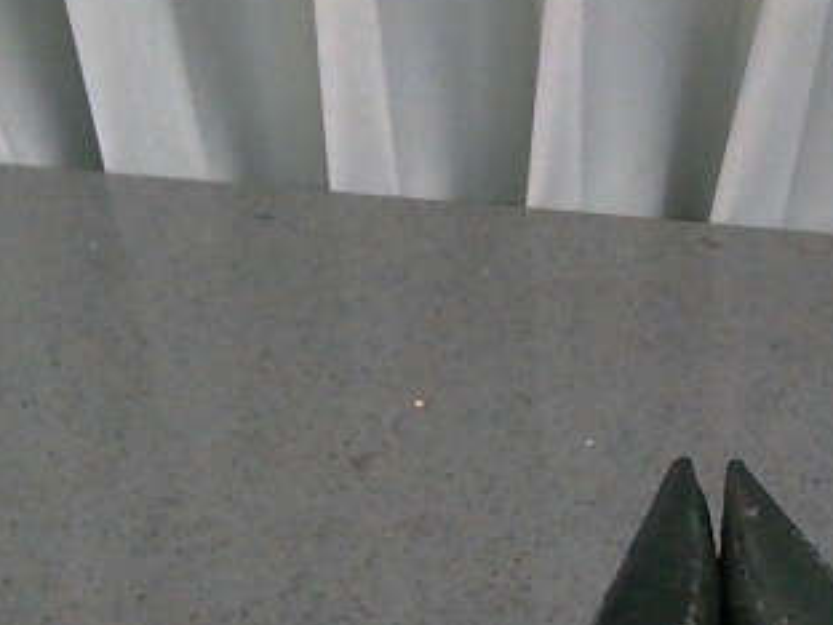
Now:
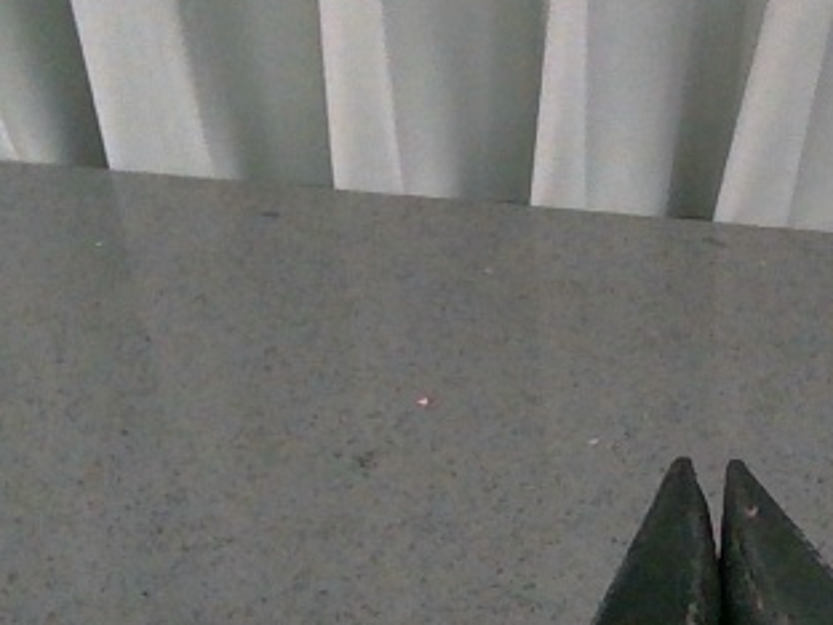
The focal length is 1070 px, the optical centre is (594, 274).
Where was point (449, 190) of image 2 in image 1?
[445, 193]
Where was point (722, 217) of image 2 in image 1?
[717, 218]
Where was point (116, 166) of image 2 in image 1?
[111, 169]
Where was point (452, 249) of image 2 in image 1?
[448, 251]
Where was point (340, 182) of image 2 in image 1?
[336, 185]
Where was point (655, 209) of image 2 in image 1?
[651, 210]
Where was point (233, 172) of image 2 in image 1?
[229, 175]
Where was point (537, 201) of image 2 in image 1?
[533, 203]
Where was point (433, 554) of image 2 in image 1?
[429, 556]
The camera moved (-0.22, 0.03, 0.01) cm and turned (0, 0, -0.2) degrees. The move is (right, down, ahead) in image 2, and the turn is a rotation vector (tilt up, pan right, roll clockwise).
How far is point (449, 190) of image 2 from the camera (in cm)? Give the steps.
Same point in image 1: (445, 193)
Lens distortion: small
With the camera's turn undone = (445, 193) rotated by (0, 0, 0.2) degrees = (445, 192)
Disparity in x = 445 - 449 = -4 px, too small to triangulate
Estimated depth ≈ 70.1 cm
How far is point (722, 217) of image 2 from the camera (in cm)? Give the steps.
Same point in image 1: (717, 218)
Lens distortion: small
With the camera's turn undone = (717, 218) rotated by (0, 0, 0.2) degrees = (717, 218)
Disparity in x = 717 - 722 = -5 px, too small to triangulate
Estimated depth ≈ 68.2 cm
